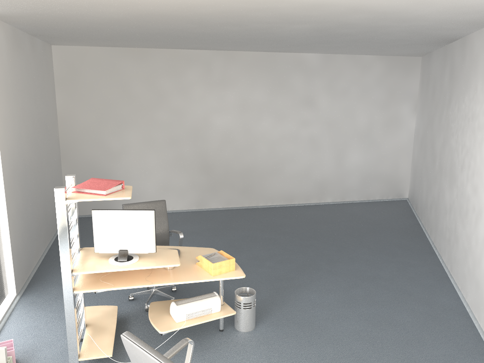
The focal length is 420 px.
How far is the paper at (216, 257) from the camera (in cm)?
375.1
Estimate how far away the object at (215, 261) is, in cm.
374.7
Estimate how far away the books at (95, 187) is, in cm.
341.8
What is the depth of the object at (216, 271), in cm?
375.9
